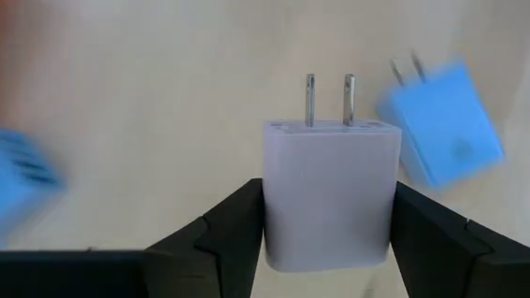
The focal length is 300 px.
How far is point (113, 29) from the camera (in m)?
0.186
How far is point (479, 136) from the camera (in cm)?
15.4
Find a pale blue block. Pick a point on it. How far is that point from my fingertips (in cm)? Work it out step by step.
Where the fingertips would meet: at (323, 193), depth ≈ 11.0 cm
Pale blue block: at (451, 147), depth ≈ 15.4 cm
Forward = object depth - fingertip depth = 15.4 - 11.0 = 4.4 cm
Right of the fingertips ≈ 7.0 cm
Down from the fingertips ≈ -1.6 cm
Total distance = sqrt(forward^2 + right^2 + down^2) = sqrt(4.4^2 + 7.0^2 + (-1.6)^2) = 8.4 cm
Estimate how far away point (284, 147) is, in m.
0.084
